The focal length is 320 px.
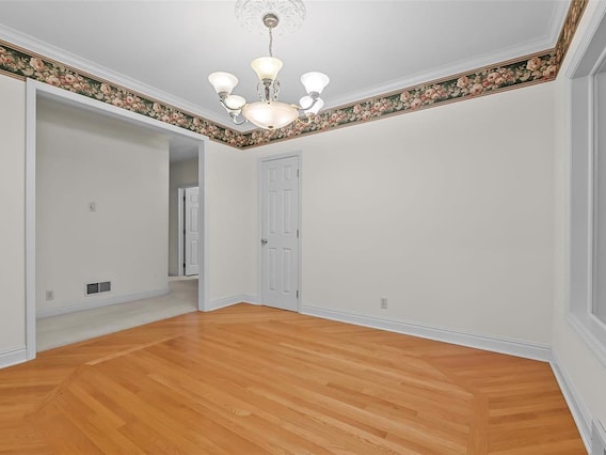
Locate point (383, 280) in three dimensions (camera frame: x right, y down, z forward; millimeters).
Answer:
(917, 601, 3695)

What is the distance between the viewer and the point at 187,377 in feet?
8.26

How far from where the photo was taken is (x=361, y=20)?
2.52 m

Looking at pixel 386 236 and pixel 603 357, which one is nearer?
pixel 603 357

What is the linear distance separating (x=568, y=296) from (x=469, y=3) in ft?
7.24

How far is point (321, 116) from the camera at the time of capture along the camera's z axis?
4.17m

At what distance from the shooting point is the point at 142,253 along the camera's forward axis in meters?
5.29

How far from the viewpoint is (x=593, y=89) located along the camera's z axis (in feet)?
7.22

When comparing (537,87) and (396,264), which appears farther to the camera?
(396,264)

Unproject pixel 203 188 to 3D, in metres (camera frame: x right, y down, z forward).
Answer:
(-1.35, -0.53, 4.41)

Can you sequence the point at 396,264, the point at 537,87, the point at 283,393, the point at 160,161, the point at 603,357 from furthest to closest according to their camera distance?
the point at 160,161, the point at 396,264, the point at 537,87, the point at 283,393, the point at 603,357

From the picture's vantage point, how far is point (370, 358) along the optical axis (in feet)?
9.48

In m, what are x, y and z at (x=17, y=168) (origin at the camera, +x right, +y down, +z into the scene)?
(-2.43, -0.50, 2.77)

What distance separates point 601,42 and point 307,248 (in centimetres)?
323

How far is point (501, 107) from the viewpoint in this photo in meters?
3.00

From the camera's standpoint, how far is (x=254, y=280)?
193 inches

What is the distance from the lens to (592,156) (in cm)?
219

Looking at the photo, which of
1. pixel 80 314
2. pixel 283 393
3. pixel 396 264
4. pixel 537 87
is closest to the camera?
pixel 283 393

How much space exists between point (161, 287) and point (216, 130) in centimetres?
282

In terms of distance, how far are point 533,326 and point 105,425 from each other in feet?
11.0

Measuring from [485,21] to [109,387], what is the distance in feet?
13.0

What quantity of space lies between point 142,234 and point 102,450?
160 inches

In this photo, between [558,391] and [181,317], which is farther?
[181,317]
